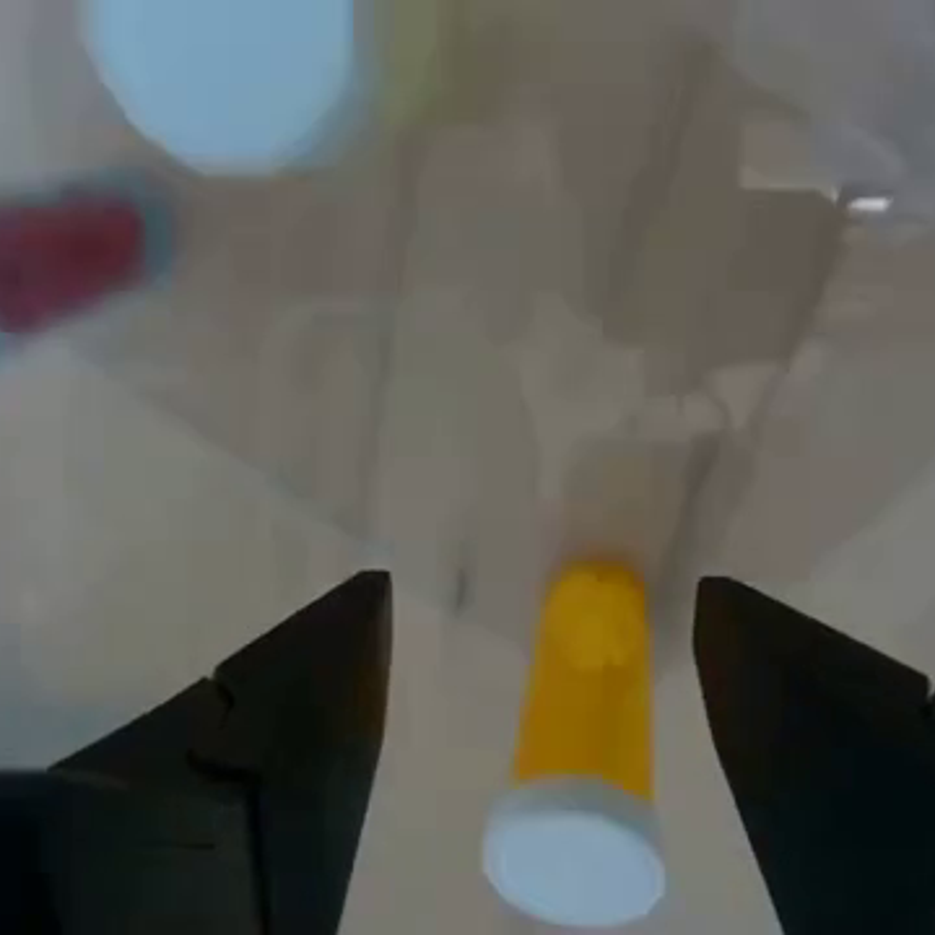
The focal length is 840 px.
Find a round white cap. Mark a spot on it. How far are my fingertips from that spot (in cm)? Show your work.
Where the fingertips would meet: at (561, 622), depth ≈ 11.0 cm
Round white cap: at (232, 79), depth ≈ 7.6 cm
Forward = object depth - fingertip depth = 7.6 - 11.0 = -3.4 cm
Right of the fingertips ≈ -3.3 cm
Down from the fingertips ≈ -5.5 cm
Total distance = √(forward² + right² + down²) = √((-3.4)² + (-3.3)² + (-5.5)²) = 7.3 cm
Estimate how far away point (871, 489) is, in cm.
15.1
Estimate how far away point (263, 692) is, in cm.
7.1
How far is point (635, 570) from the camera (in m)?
0.166
